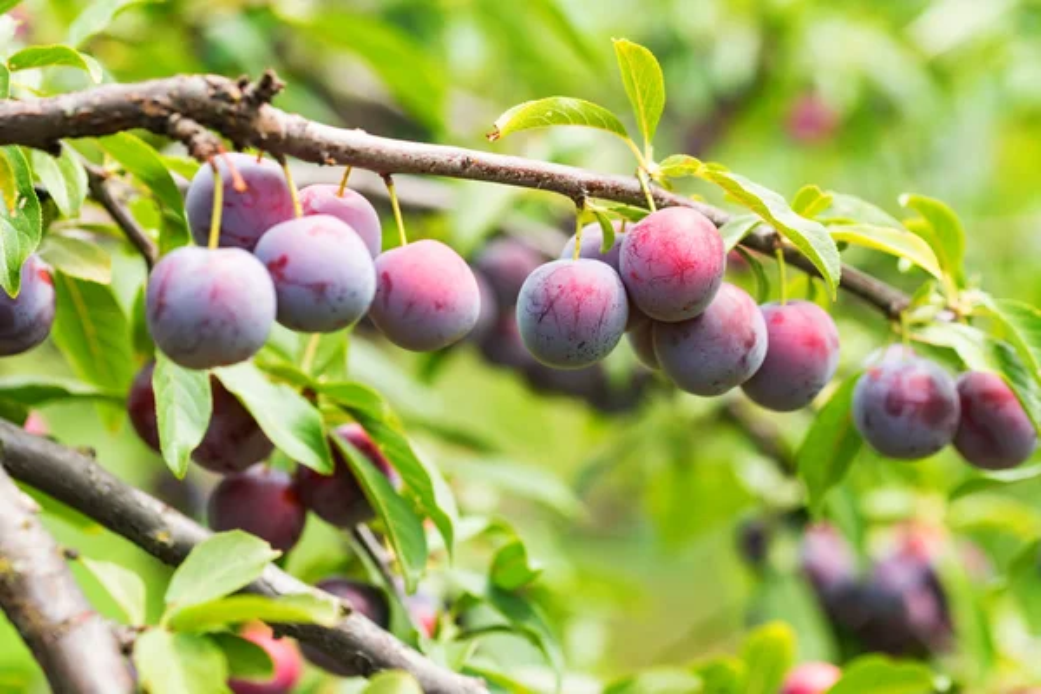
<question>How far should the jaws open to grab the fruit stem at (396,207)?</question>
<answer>0.2 cm</answer>
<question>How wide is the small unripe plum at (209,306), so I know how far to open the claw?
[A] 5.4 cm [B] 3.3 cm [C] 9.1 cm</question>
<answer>[B]</answer>
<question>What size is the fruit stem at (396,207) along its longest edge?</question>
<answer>2.0 cm</answer>
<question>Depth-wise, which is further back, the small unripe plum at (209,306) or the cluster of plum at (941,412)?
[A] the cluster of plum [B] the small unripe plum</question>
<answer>[A]</answer>
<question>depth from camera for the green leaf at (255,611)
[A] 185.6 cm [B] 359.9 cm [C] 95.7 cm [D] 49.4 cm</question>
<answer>[D]</answer>
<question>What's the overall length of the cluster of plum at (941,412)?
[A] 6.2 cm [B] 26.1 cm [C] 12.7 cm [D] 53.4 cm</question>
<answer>[A]</answer>
